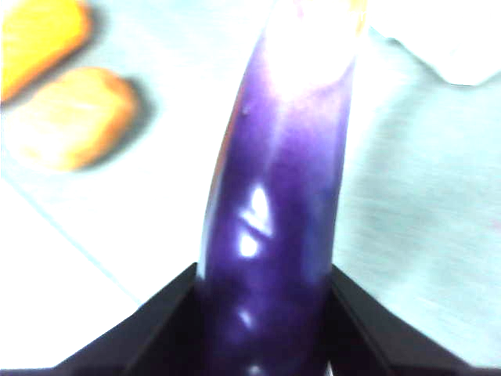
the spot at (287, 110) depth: 3 in
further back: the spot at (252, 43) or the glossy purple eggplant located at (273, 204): the spot at (252, 43)
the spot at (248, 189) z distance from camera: 3 in
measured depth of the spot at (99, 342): 3 in
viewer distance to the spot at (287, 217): 3 in
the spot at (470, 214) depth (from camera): 12 in
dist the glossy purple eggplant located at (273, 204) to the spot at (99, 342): 2 in
